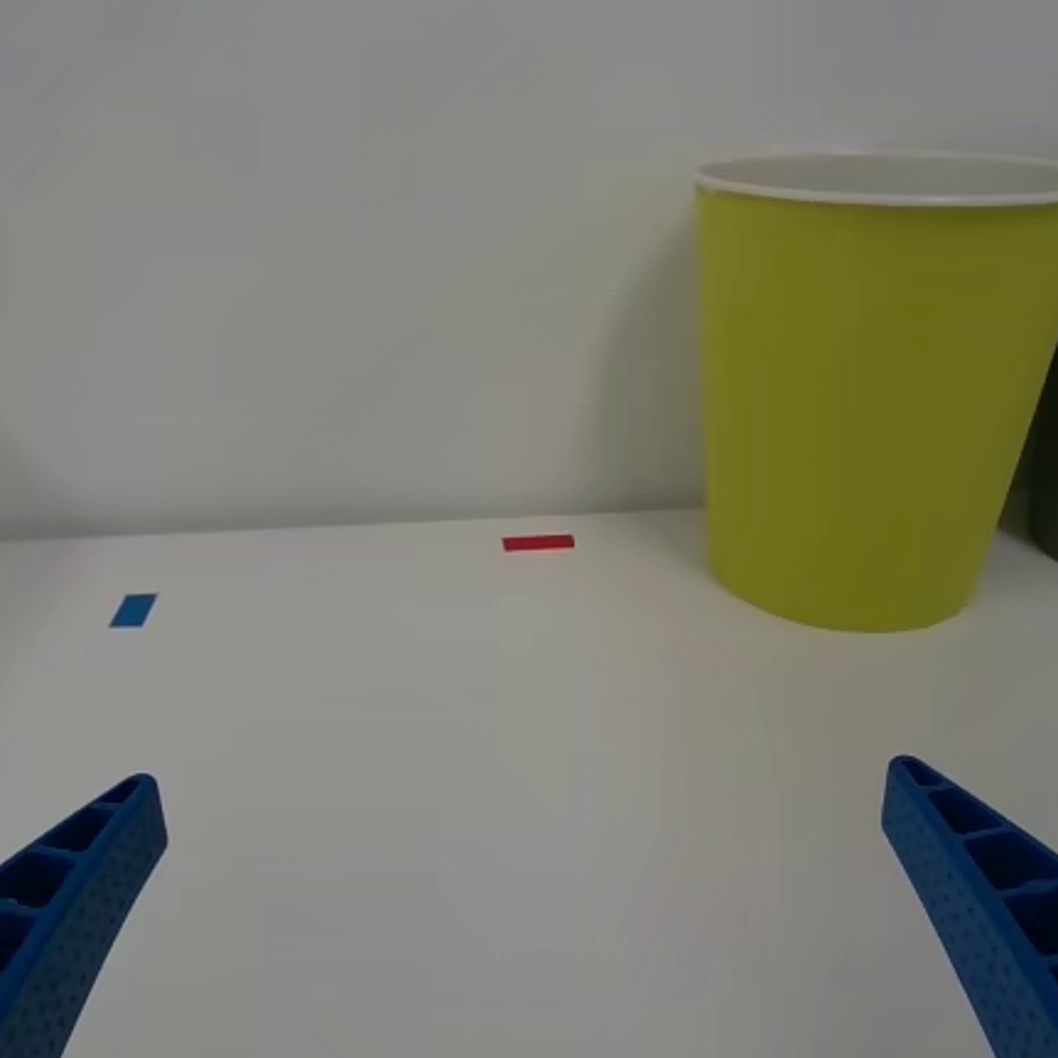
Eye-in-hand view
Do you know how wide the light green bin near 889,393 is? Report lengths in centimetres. 16.9 cm
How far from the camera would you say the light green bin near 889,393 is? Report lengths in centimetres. 45.0 cm
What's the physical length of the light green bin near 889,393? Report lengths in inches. 11.1 in
